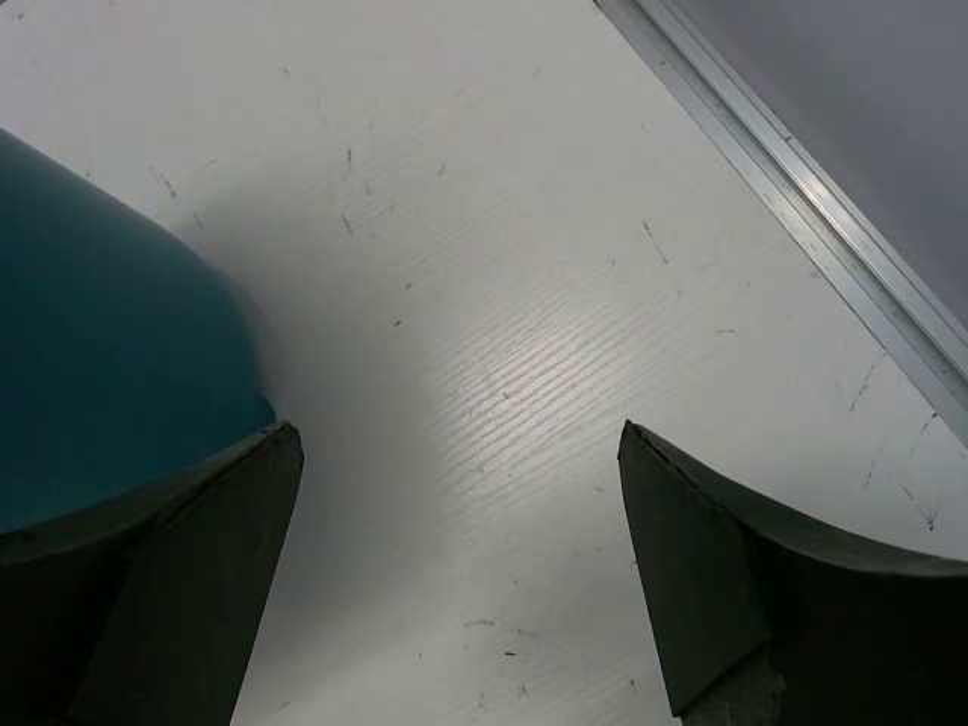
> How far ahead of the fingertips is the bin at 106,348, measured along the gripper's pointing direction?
The bin at 106,348 is 5.4 cm ahead.
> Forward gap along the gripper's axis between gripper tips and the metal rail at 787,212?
Around 16.7 cm forward.
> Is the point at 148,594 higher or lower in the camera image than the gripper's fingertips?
The point at 148,594 is lower in the camera image.
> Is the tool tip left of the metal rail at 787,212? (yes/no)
Yes.
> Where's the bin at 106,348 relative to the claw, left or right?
Left, no doubt.
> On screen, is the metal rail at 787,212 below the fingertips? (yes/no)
No.
